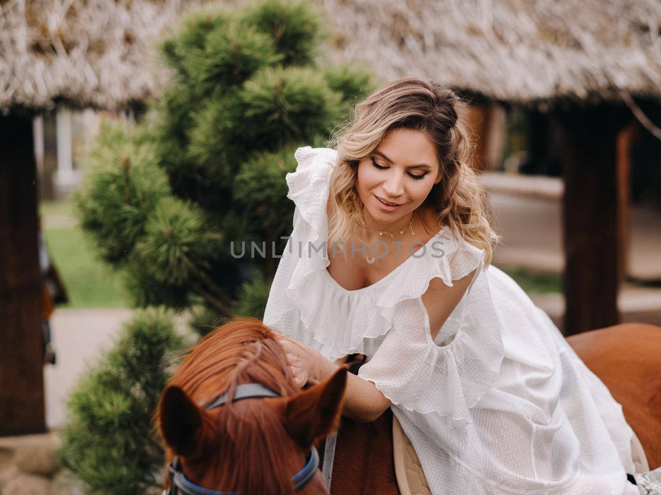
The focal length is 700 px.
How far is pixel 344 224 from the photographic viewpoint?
175 centimetres

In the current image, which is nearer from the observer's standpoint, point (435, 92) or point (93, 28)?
point (435, 92)

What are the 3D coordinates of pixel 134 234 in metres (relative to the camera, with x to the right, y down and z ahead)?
(-0.78, -0.05, 2.79)

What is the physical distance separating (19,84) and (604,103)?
341 centimetres

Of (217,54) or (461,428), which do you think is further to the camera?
(217,54)

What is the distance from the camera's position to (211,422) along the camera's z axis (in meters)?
1.22

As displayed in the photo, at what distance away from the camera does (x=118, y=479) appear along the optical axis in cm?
277

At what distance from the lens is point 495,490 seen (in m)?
1.77

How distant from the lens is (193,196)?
3.14m

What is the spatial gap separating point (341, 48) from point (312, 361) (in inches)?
111

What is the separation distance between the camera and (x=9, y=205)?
3759 mm

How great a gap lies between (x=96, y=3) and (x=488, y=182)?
1233 cm

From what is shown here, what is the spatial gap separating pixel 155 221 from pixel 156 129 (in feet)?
2.03

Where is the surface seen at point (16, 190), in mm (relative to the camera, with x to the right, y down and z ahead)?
(-1671, -304, 3759)

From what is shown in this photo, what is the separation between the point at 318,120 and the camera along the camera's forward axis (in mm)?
2803

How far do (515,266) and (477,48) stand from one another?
5680 millimetres

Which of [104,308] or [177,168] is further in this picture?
[104,308]

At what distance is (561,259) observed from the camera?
367 inches

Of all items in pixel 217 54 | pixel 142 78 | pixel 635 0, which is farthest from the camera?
pixel 635 0

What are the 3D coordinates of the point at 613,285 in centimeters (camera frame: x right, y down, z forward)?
(190, 25, 470)

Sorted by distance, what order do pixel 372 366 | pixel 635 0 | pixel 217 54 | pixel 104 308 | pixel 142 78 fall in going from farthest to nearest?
pixel 104 308
pixel 635 0
pixel 142 78
pixel 217 54
pixel 372 366

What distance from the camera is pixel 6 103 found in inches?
132

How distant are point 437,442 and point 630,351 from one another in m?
1.10
